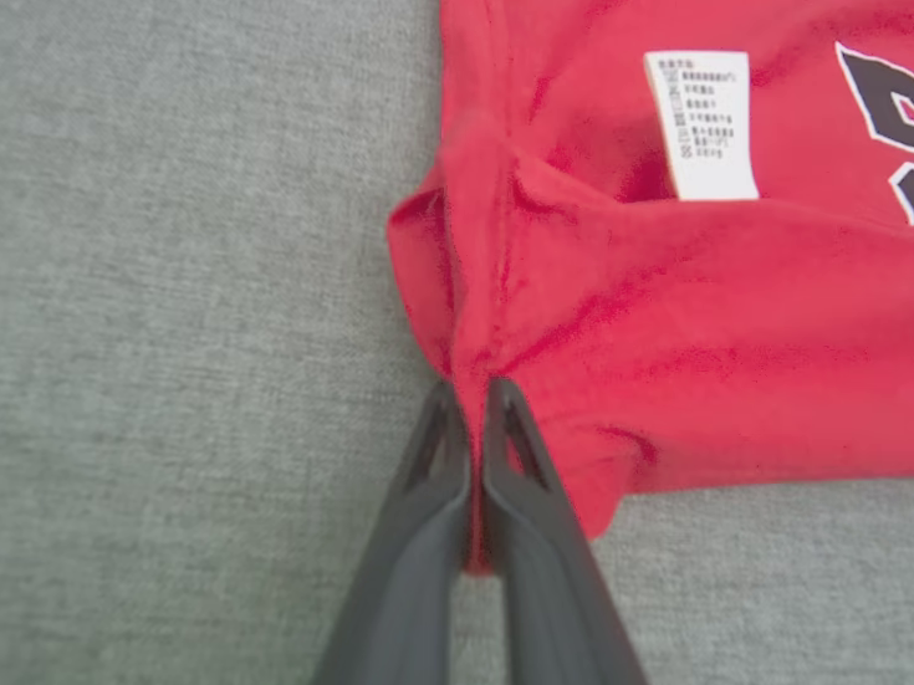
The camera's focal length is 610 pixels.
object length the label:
4cm
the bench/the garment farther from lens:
The garment
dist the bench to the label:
14cm
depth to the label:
14cm
